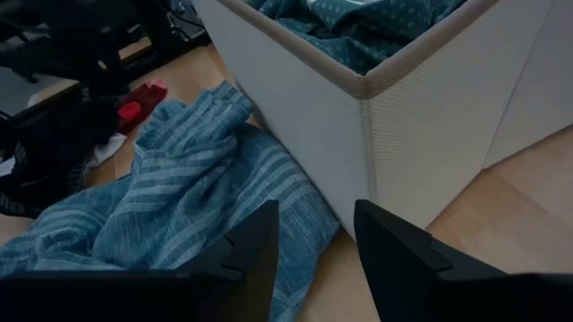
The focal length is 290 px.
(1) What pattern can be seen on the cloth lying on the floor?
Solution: Light stripes
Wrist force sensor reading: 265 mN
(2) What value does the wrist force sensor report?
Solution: The wrist force sensor reports 265 mN.
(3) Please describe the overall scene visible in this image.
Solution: A pale, fabric-like bin with darker trim stands on a light brown floor and holds dark green patterned cloth. A crumpled blue cloth lies on the floor beside it, with dark objects and a red item at the left. Two black gripper fingers extend into view from the bottom edge.
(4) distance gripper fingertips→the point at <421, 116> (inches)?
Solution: 3 inches
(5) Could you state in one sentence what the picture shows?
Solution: The picture shows a robotic gripper near a crumpled blue cloth on the floor, next to a pale bin containing patterned fabric.
